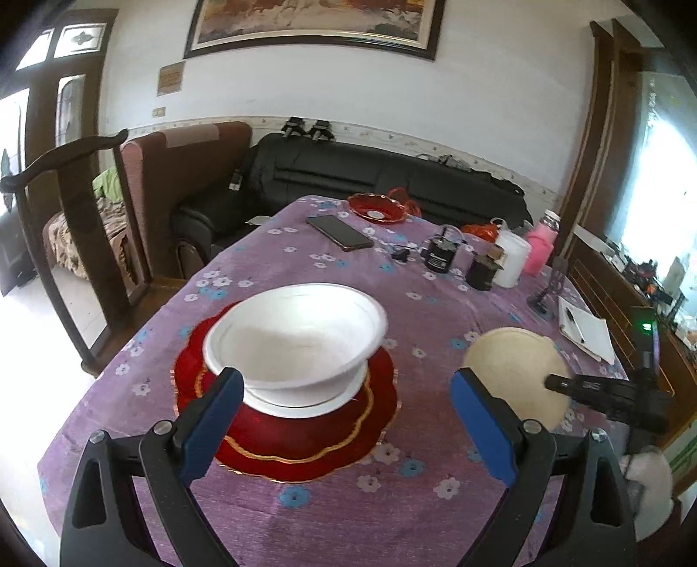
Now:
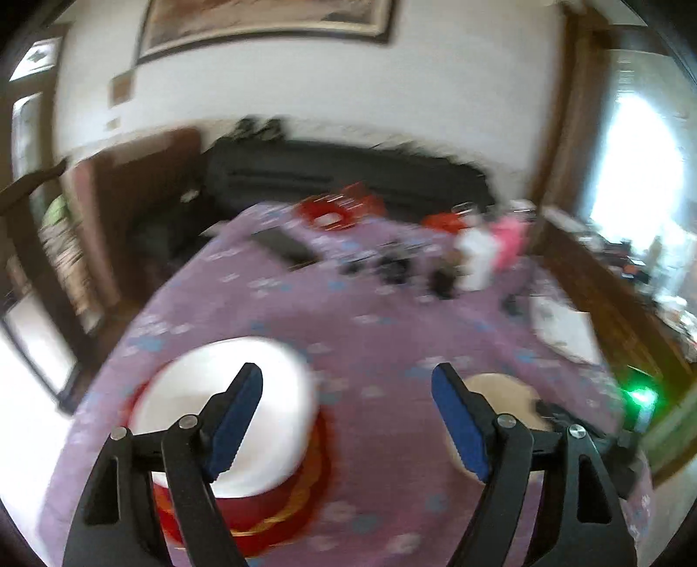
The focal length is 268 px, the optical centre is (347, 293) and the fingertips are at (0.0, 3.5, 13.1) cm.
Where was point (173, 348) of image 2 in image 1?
[238, 295]
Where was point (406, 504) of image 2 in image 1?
[451, 452]
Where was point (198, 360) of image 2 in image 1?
[275, 299]
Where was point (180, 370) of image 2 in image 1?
[254, 307]
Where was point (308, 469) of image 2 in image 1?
[362, 402]
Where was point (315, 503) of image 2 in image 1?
[364, 442]
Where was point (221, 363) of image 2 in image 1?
[298, 302]
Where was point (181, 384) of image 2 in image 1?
[253, 319]
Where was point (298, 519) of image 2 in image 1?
[347, 454]
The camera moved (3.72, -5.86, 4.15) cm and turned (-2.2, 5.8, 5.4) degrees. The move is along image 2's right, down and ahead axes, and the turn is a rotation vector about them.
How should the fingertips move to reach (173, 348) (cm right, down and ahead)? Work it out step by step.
In image 1: (238, 295)
Lens distortion: too large to triangulate
Estimated depth ~ 27.9 cm
Right of the camera ~ -21.8 cm
Down from the camera ~ 6.9 cm
From the fingertips = (right, down, depth) - fingertips = (-21.8, 6.9, 27.9) - (0.0, 3.5, 13.1) = (-21.8, 3.4, 14.8) cm
If I closed now, would that point be between the fingertips? no
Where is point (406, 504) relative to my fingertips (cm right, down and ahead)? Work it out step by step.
In image 1: (451, 452)
Lens distortion: too large to triangulate
Estimated depth ~ 19.1 cm
Right of the camera ~ 5.6 cm
Down from the camera ~ 20.0 cm
From the fingertips = (right, down, depth) - fingertips = (5.6, 20.0, 19.1) - (0.0, 3.5, 13.1) = (5.6, 16.5, 6.0) cm
If I closed now, would that point be between the fingertips? no
